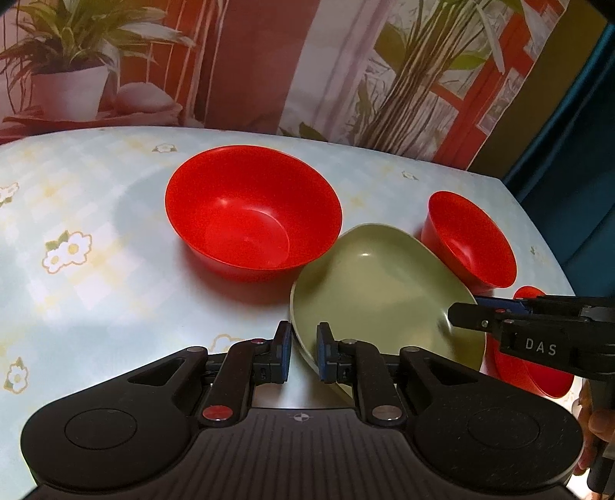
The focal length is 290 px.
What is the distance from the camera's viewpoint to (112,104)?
0.30 metres

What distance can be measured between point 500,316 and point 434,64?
0.38 m

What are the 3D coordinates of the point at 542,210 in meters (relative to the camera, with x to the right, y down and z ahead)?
(0.536, -0.108, 0.468)

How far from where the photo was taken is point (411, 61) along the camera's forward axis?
0.33 meters

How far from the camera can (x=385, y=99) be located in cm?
37.9

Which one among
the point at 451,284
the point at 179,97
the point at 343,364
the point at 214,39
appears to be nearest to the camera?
the point at 343,364

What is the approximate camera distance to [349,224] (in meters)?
0.27

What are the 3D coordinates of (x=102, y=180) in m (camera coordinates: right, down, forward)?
(-0.186, -0.074, 0.214)

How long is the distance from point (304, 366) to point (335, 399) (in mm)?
30

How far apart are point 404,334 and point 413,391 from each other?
0.440ft

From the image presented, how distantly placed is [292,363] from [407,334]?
91 mm

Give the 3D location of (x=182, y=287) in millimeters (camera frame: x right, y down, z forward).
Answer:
(-80, 19, 183)

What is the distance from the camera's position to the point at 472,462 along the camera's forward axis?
0.04 m

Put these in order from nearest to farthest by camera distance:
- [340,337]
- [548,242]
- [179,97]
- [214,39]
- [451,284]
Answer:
[340,337], [451,284], [214,39], [179,97], [548,242]

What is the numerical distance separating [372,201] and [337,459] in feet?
0.94

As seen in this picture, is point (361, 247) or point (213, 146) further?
point (213, 146)

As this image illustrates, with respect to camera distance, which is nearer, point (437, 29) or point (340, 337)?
point (340, 337)

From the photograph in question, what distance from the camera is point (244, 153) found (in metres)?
0.21

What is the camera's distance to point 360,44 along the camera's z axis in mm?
304

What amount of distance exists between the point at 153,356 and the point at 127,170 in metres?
0.18

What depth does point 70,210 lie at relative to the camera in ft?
0.61

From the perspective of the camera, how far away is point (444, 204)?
0.880ft

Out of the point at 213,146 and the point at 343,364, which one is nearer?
the point at 343,364
